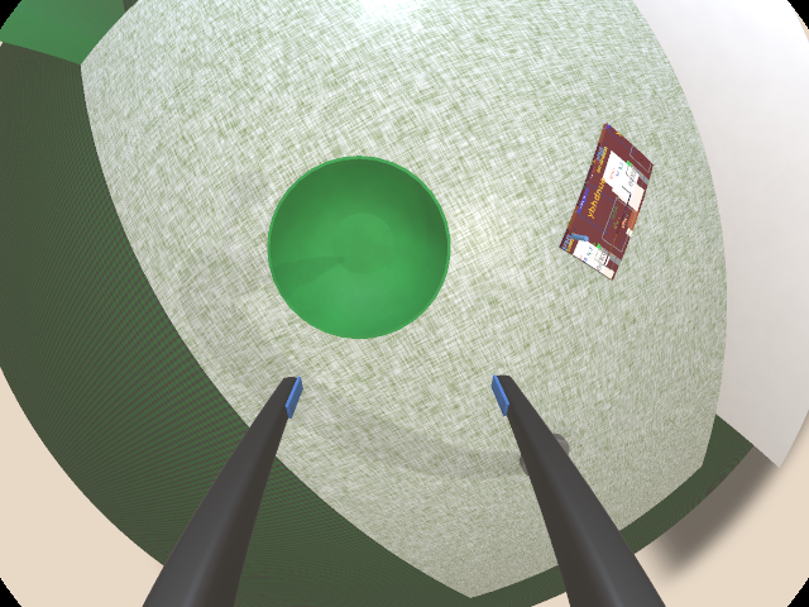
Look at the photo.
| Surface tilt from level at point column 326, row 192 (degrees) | 54 |
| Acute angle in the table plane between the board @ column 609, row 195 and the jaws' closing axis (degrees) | 67 |
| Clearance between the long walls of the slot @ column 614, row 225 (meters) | 0.021 |
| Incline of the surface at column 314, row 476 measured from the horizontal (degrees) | 0 |
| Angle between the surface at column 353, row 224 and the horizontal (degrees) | 0 |
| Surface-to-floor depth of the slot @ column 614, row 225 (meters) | 0.003 |
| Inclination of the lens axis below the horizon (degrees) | 73 |
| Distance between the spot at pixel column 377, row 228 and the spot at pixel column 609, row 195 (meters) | 0.306 |
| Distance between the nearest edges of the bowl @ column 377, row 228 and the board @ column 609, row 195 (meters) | 0.165 |
